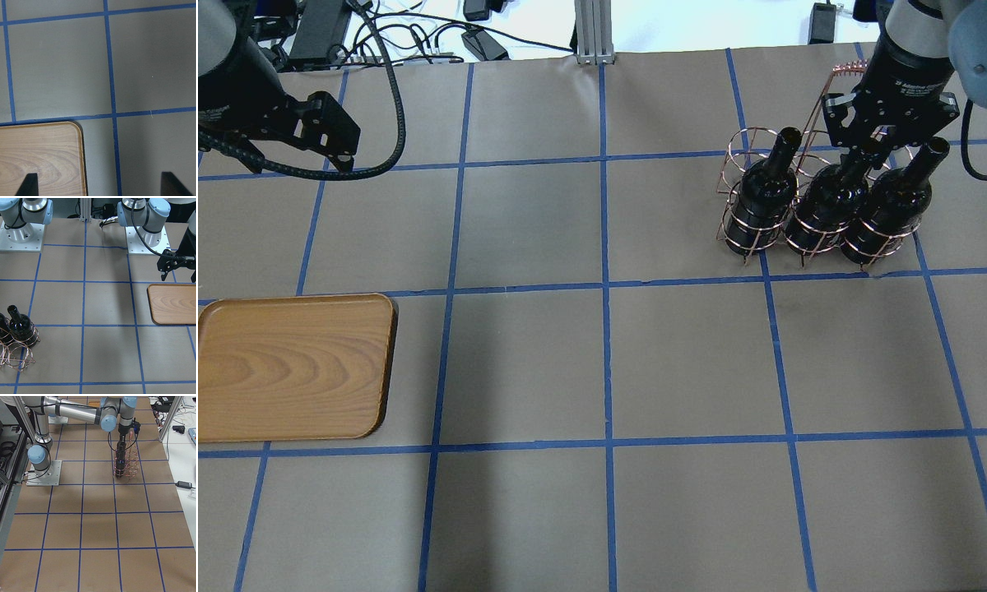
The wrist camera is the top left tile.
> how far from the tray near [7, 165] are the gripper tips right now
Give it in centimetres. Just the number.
39.9
